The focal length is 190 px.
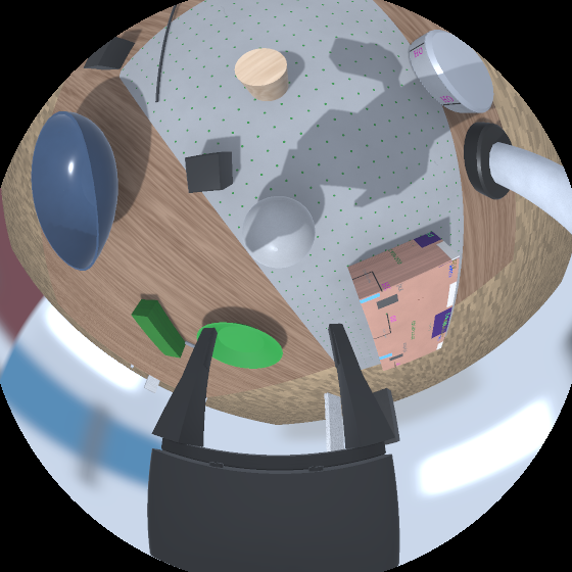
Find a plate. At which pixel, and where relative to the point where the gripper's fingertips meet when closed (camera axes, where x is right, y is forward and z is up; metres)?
(244,345), offset (-0.062, 0.200, -0.077)

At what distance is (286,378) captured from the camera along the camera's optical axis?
0.402 meters

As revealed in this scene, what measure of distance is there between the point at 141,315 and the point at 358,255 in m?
0.305

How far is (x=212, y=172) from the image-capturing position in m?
0.110

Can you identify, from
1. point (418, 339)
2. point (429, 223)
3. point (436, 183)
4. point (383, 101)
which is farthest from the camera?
point (418, 339)

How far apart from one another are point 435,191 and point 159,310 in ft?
1.296

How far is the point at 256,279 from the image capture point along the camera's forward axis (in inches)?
8.44

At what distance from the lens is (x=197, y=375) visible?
75 millimetres

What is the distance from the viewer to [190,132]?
108 millimetres

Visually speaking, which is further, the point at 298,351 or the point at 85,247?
the point at 298,351

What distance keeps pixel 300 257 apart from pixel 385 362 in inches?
8.54

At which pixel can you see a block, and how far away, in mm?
(208, 172), 110 mm

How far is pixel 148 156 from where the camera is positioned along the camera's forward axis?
11.8 cm

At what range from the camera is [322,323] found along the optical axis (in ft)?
0.845

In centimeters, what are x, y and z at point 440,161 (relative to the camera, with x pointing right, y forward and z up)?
(14.8, 10.8, 11.9)

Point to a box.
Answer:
(408, 297)

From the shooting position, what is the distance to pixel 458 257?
119mm

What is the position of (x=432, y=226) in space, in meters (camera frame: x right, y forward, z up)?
(0.159, 0.153, 0.065)

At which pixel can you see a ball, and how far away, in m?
[278, 232], 0.116 m

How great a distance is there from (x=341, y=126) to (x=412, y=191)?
0.088 metres

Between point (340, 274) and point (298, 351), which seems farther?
point (298, 351)

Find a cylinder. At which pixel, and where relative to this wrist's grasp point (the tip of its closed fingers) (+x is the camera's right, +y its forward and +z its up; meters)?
(264, 81), offset (-0.004, -0.042, 0.143)
